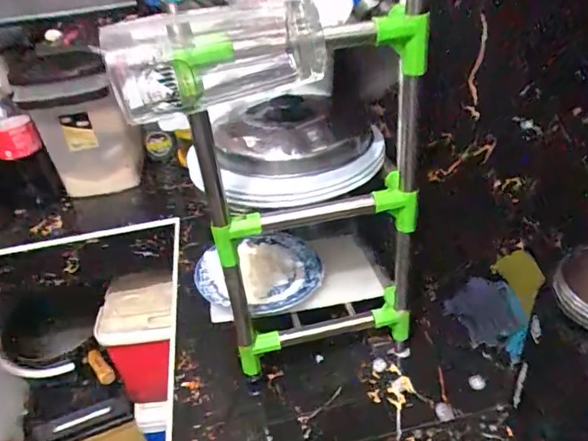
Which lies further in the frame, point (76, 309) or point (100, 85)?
point (76, 309)

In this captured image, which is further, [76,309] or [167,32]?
[76,309]

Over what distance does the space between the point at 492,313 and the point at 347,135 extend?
0.35m

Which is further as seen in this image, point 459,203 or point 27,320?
point 27,320

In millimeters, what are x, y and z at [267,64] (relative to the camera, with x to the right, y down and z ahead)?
(-24, -142, 443)

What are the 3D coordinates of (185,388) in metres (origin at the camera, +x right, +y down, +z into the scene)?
(-0.156, 0.243, 0.709)

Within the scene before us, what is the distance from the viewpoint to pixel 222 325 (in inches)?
27.13

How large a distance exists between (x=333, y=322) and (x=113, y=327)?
75.8 cm

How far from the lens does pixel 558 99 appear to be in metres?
0.60

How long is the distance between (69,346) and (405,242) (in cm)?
107.9

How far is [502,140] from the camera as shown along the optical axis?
2.060 ft

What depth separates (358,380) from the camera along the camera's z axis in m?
0.70

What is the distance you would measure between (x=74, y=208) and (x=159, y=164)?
23.3cm

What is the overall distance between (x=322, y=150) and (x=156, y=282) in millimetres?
789

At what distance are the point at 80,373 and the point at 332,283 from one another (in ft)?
3.36

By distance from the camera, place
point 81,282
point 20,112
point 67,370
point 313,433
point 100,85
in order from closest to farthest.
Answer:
point 313,433
point 100,85
point 20,112
point 81,282
point 67,370

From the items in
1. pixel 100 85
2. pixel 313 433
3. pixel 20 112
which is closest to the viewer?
pixel 313 433

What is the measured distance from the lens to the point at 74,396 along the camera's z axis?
4.729 feet

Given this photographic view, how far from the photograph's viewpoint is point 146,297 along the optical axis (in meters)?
1.23

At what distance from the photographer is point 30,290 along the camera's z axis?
1.23 m

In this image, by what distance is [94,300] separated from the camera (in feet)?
4.10

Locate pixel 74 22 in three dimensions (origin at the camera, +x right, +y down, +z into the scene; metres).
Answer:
(-0.472, -0.426, 1.059)

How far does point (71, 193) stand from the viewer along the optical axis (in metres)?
1.26
